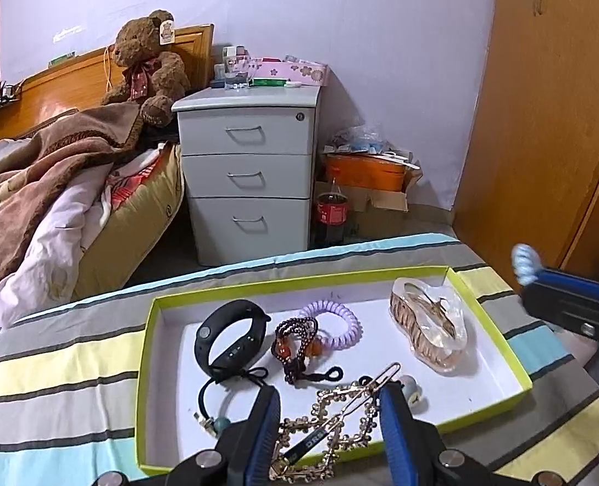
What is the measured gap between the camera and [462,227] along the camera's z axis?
50.71 inches

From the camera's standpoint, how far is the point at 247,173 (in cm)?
97.1

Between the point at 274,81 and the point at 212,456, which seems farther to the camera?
the point at 274,81

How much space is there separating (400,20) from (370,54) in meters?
0.191

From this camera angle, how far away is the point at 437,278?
313 millimetres

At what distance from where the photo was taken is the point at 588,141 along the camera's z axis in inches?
19.52

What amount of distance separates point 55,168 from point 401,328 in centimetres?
86.2

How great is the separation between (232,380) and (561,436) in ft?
0.896

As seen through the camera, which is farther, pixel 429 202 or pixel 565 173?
pixel 429 202

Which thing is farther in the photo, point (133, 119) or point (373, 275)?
point (133, 119)

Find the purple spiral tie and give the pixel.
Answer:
(336, 322)

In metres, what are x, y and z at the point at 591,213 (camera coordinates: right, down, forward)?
(0.609, -0.099, 0.519)

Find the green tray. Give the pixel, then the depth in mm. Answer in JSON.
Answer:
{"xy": [493, 336], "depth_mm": 241}

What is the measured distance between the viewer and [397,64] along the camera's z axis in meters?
1.156

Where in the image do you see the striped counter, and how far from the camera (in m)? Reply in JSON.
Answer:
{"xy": [59, 380], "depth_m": 0.222}

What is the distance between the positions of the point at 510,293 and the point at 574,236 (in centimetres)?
45.2

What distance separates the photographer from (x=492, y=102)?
999mm

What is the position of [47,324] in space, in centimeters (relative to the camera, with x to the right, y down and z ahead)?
(-26.9, 6.9, 27.7)

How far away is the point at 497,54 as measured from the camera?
0.931 m

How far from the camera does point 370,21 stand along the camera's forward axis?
1.084 metres

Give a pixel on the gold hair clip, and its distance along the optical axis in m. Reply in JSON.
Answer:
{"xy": [331, 432], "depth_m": 0.113}

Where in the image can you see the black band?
(229,339)
